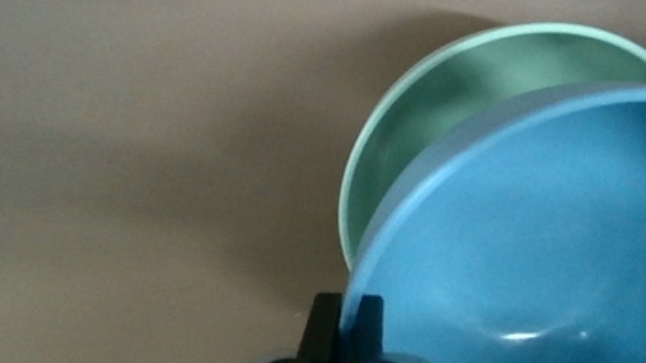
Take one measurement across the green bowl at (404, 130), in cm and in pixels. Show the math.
Physical size: about 10.7 cm
Edges: (341, 186), (618, 36)
Size in pixels = sqrt((618 - 341)^2 + (186 - 36)^2) = 315 px
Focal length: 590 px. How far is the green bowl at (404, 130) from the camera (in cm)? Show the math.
Depth = focal length * physical size / size in pixels = 590 * 10.7 / 315 = 20.0 cm
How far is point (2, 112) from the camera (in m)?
0.23
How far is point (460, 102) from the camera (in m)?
0.23
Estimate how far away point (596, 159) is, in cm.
17.2
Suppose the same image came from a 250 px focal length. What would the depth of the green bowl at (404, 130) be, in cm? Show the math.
Depth = focal length * physical size / size in pixels = 250 * 10.7 / 315 = 8.5 cm
